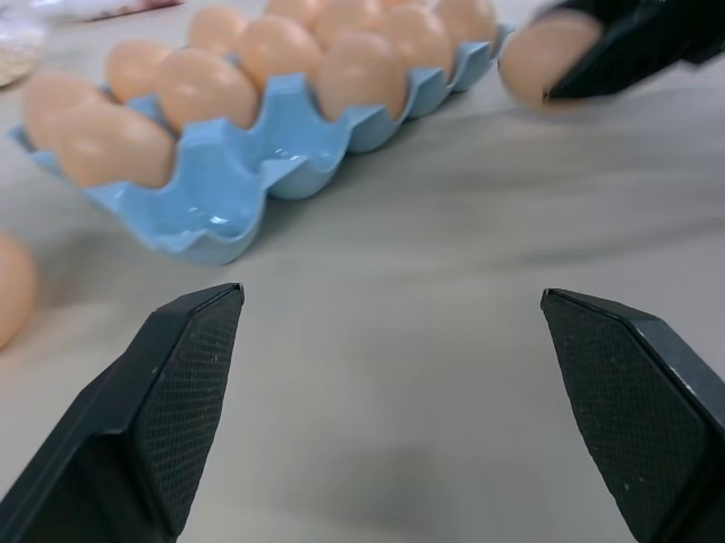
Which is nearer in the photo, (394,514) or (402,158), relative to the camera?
(394,514)

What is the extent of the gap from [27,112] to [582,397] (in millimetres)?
246

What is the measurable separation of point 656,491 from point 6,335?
193 mm

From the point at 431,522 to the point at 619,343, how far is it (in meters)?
0.057

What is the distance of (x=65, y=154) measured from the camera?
0.572 ft

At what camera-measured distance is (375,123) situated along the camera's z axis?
20.7 cm

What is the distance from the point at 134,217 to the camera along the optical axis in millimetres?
166

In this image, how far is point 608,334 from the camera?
77 mm

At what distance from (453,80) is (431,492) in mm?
216

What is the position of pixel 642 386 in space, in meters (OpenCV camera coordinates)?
(0.043, 0.017, 0.068)

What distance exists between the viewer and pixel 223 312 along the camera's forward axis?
91mm

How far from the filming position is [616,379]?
0.244 feet

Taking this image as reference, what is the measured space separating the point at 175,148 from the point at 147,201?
0.030m

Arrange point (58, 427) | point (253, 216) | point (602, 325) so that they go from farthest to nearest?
point (253, 216)
point (602, 325)
point (58, 427)

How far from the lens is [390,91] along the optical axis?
207 mm

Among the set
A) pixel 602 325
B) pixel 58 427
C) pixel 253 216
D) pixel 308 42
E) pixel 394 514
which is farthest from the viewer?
pixel 308 42

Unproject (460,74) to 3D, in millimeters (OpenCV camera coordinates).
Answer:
(55, -111, 247)

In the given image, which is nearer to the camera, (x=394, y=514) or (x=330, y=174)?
(x=394, y=514)

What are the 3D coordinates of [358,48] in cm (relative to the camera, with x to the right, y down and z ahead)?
(-0.2, -10.3, 20.3)

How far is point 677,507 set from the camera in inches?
2.41

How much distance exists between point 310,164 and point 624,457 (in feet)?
0.470

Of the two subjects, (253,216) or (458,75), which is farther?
(458,75)

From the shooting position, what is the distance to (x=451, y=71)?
0.240 meters
